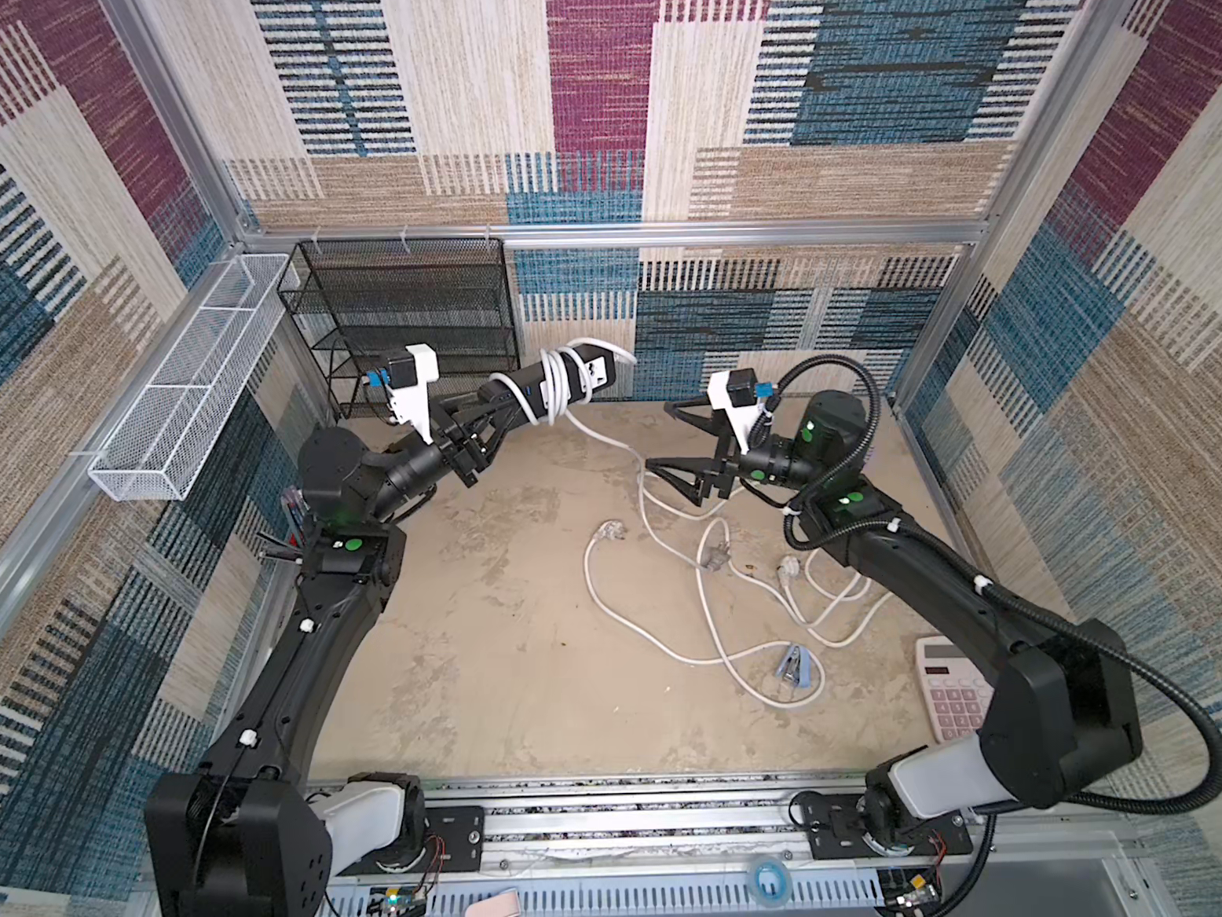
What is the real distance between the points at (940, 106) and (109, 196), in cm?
108.0
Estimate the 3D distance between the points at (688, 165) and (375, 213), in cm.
49.1
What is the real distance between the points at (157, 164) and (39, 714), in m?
0.68
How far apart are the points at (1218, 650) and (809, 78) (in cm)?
82.5
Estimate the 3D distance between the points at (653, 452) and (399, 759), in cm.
66.7
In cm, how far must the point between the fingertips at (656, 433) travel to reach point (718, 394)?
11.3
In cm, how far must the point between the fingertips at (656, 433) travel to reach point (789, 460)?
15.6
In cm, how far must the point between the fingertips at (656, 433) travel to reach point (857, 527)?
24.5
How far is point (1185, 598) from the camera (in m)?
0.67
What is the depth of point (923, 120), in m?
0.84
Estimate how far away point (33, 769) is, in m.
0.60
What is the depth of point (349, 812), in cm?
54.4
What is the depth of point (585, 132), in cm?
84.9
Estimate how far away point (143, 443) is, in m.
0.71
